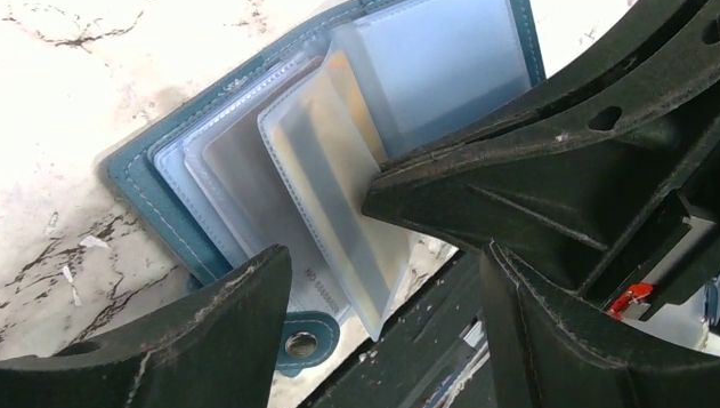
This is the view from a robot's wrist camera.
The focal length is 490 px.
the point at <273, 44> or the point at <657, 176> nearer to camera The point at <657, 176>.
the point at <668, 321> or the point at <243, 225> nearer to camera The point at <243, 225>.
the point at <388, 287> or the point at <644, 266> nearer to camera The point at <644, 266>.
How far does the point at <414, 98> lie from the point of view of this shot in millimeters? ~181 millimetres.
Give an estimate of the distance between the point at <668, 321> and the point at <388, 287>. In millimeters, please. ~567 millimetres.
